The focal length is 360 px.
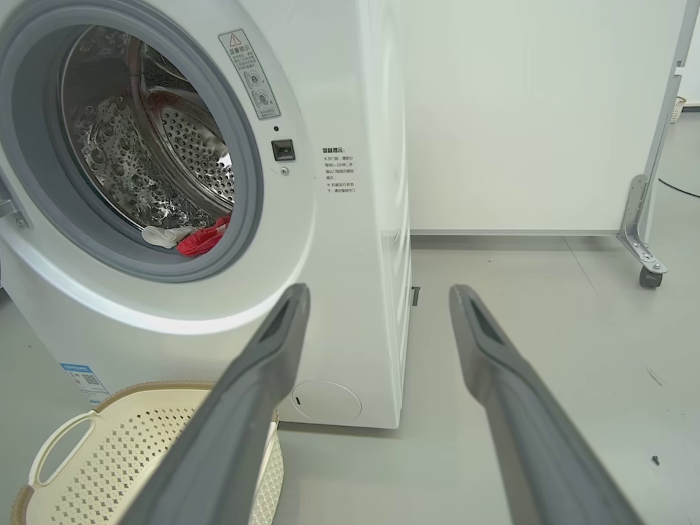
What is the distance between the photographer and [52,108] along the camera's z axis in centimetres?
42.1

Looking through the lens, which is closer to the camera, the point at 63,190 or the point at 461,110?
the point at 63,190

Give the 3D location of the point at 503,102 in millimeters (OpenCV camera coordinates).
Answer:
(323, -337, 741)

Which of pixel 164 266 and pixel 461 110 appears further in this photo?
pixel 461 110

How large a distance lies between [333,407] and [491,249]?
0.664 m

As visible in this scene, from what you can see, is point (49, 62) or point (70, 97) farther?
point (70, 97)

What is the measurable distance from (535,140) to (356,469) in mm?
735

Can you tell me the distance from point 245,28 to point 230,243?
0.208 m

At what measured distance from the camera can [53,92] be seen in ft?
1.358

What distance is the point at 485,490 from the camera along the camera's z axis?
461mm

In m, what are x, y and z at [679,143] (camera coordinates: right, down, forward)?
(1.511, -0.548, 1.543)

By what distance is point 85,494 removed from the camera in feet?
1.457

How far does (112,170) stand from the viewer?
0.588 metres

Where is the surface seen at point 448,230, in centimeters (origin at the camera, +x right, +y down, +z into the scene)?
(25.9, -8.6, 94.6)

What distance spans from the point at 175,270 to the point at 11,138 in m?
0.218

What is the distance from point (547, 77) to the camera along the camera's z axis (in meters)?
0.696

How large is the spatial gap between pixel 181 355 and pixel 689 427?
74.2cm

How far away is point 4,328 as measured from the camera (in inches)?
35.83

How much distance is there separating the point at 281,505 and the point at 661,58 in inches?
39.06

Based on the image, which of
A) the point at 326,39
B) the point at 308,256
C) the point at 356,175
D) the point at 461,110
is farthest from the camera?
the point at 461,110

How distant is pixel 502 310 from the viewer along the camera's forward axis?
756 mm

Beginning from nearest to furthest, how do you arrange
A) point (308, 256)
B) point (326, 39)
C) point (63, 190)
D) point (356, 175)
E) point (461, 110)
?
point (326, 39) < point (356, 175) < point (308, 256) < point (63, 190) < point (461, 110)

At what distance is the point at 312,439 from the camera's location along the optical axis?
54.9cm
